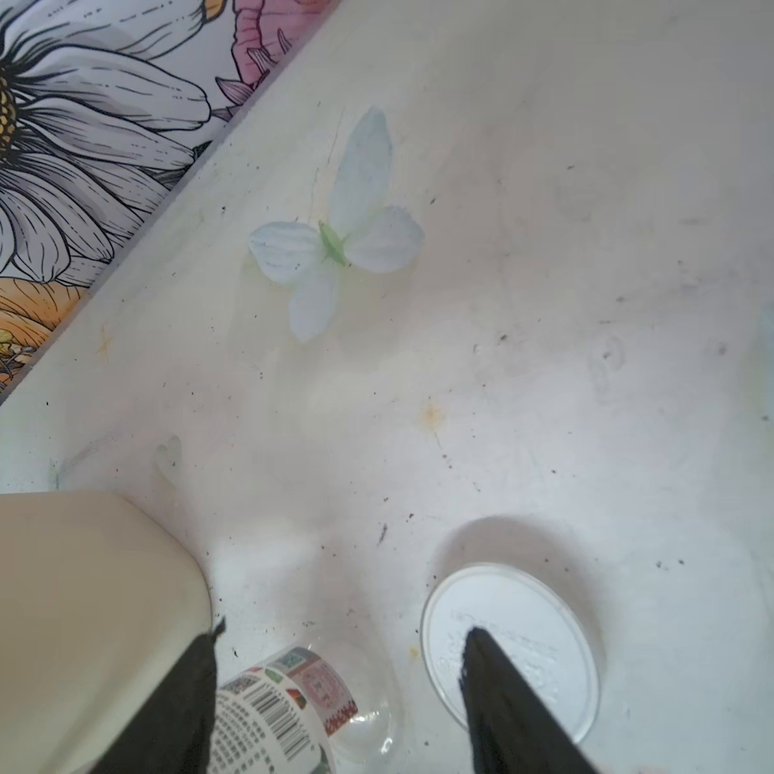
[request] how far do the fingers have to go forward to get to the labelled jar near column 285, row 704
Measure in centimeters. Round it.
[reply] 4 centimeters more.
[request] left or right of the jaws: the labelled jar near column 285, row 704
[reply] The labelled jar near column 285, row 704? left.
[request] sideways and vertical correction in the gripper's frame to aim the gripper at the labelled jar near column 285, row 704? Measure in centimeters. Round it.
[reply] Move the gripper 2 centimeters to the left and 9 centimeters down.
